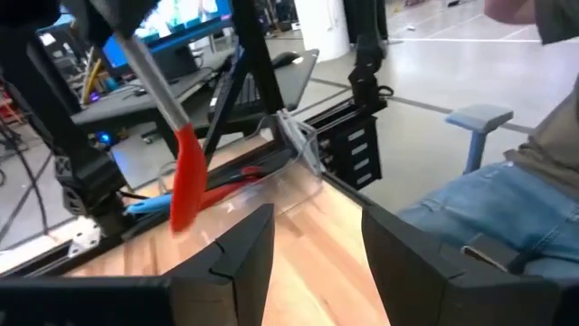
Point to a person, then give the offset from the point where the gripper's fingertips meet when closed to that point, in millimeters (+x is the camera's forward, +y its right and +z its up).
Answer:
[507, 208], offset (435, 393, -61)

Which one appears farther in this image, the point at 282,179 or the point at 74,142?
the point at 282,179

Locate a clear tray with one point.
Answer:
(281, 158)

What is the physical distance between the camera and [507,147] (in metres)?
1.73

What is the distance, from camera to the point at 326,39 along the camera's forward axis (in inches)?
148.84

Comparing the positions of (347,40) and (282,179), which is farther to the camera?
(347,40)

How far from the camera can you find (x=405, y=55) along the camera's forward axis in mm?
3685

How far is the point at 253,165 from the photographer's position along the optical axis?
1.957 feet

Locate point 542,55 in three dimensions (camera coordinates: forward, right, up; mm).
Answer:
(2655, 2291, 1008)

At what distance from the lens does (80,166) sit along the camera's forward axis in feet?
1.45

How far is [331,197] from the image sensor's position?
487 mm

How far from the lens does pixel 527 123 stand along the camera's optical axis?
1879mm

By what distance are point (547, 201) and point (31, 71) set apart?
0.84 metres

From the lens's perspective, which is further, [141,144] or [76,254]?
[141,144]

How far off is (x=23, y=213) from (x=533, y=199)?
11.946 feet

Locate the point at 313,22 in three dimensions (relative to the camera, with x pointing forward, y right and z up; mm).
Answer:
(3651, 267, 1796)

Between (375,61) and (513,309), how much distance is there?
25.88 inches

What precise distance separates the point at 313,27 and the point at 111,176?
371.2cm

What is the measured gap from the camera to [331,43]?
3805 mm
